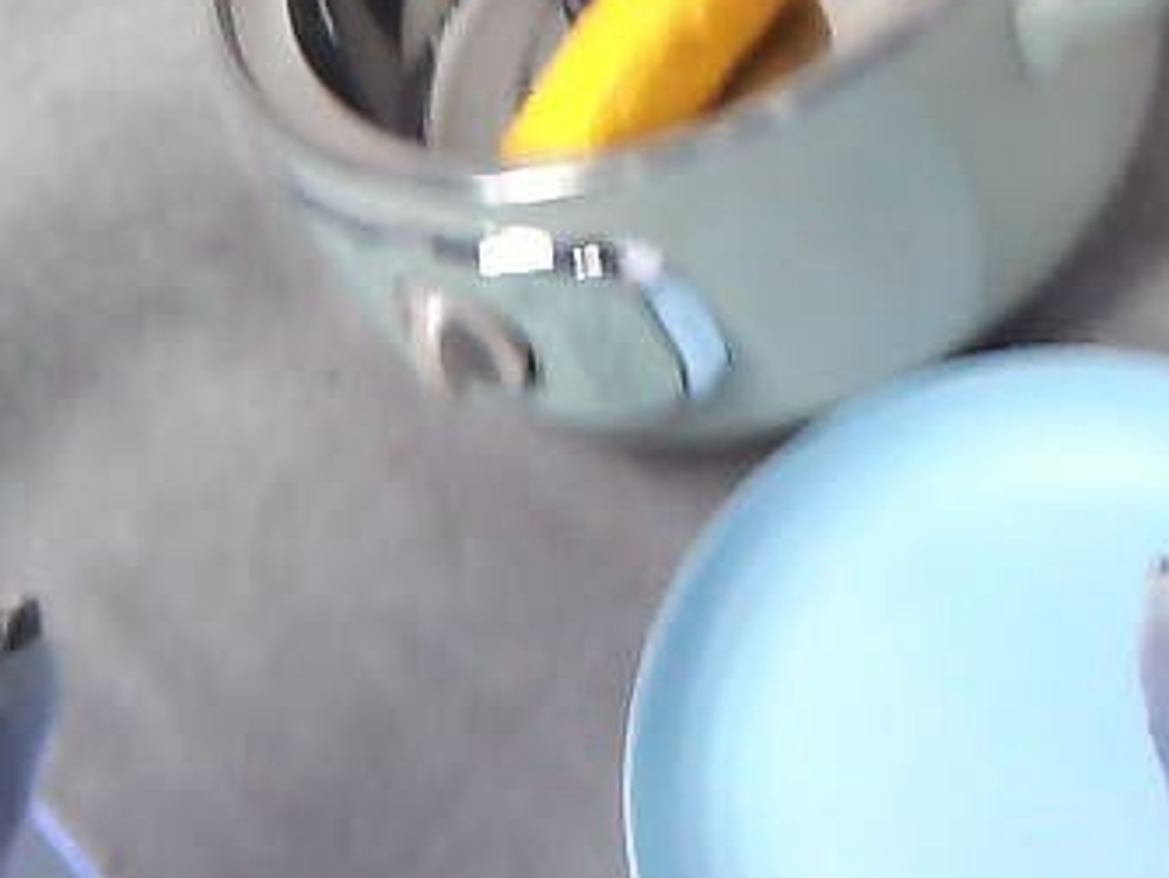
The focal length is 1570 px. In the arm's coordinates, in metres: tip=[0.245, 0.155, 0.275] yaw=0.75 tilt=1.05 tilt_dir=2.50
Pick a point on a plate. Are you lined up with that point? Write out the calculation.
Plate: pixel (1058, 729)
Where the gripper would land if it went straight down: below the picture
Gap right in the picture ≈ 0.034 m
Gap up in the picture ≈ 0.094 m
Picture right, in the arm's axes = (cos(yaw), sin(yaw)) = (cos(0.75), sin(0.75)) = (0.732, 0.682)
Picture up, in the arm's axes = (-sin(yaw), cos(yaw)) = (-0.682, 0.732)
Move = gap right × picture right + gap up × picture up = 0.034 × (0.732, 0.682) + 0.094 × (-0.682, 0.732) = (-0.039, 0.092) m
New position = tip + move = (0.245, 0.155) + (-0.039, 0.092) = (0.206, 0.247) m
Distance to move = √((-0.039)² + 0.092²) = 0.100 m
Lined up (within 0.02 m)? 0.100 ≥ 0.02, so no
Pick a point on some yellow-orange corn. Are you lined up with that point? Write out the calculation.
Yellow-orange corn: pixel (656, 19)
Where the gripper would land if it went straight down: below the picture
Gap right in the picture ≈ -0.036 m
Gap up in the picture ≈ 0.268 m
Picture right, in the arm's axes = (cos(yaw), sin(yaw)) = (cos(0.75), sin(0.75)) = (0.732, 0.682)
Picture up, in the arm's axes = (-sin(yaw), cos(yaw)) = (-0.682, 0.732)
Move = gap right × picture right + gap up × picture up = -0.036 × (0.732, 0.682) + 0.268 × (-0.682, 0.732) = (-0.209, 0.172) m
New position = tip + move = (0.245, 0.155) + (-0.209, 0.172) = (0.036, 0.327) m
Distance to move = √((-0.209)² + 0.172²) = 0.271 m
Lined up (within 0.02 m)? 0.271 ≥ 0.02, so no
